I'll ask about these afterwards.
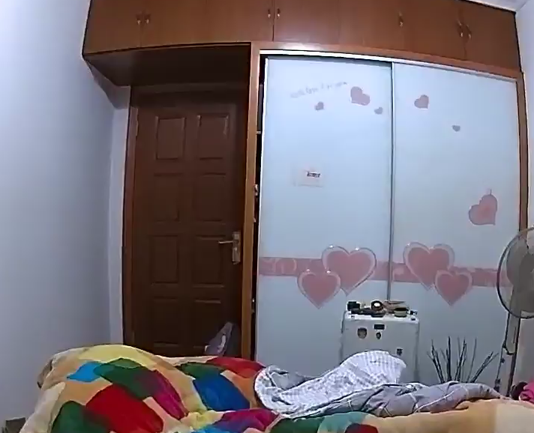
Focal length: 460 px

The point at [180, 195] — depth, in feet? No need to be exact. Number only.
10
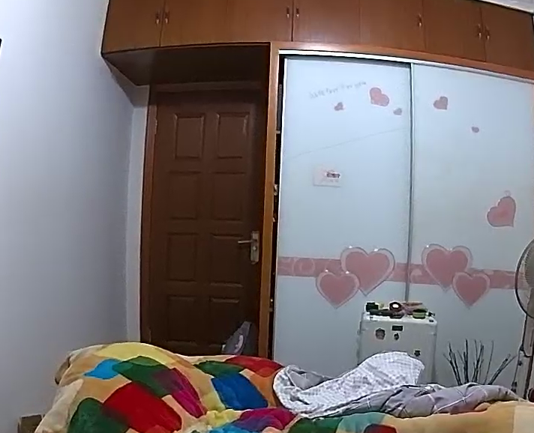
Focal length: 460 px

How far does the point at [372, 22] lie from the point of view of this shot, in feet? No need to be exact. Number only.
8
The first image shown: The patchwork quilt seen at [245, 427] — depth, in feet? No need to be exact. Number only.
3
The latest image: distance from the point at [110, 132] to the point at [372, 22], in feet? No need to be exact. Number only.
6
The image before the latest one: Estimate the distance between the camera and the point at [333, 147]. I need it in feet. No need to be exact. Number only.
8
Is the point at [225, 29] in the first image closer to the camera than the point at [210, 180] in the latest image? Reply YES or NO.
YES
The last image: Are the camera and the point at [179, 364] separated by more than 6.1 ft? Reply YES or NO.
NO
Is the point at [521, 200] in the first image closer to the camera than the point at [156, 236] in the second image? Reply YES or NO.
YES
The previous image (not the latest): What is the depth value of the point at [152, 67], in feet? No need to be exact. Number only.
9
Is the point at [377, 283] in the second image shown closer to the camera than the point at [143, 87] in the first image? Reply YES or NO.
YES
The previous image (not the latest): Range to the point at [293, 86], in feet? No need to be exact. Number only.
8
